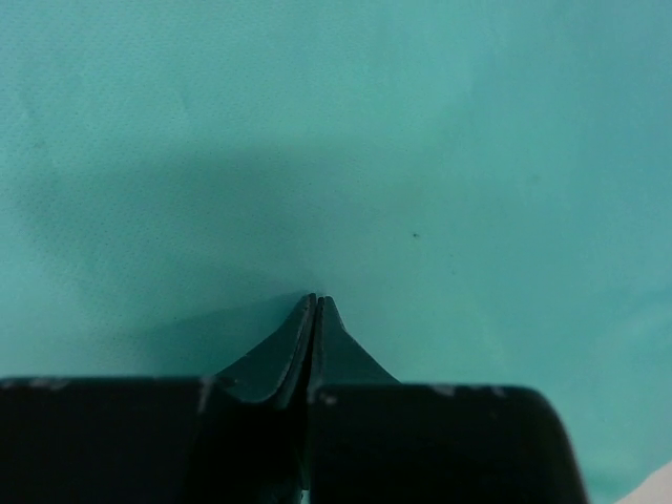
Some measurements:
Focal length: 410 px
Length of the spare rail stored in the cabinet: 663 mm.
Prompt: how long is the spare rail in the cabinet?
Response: The spare rail is 663 mm long.

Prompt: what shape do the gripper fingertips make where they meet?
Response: They taper together into a pointed, roughly triangular tip.

Prompt: How much distance separates the camera from the teal cloth seen at 420,137? No need to be exact.
Response: approx. 6 inches

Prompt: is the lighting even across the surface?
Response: No, there's a soft darker shadow on the surface around and above the gripper.

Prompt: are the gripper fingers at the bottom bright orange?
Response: No, the gripper fingers are black.

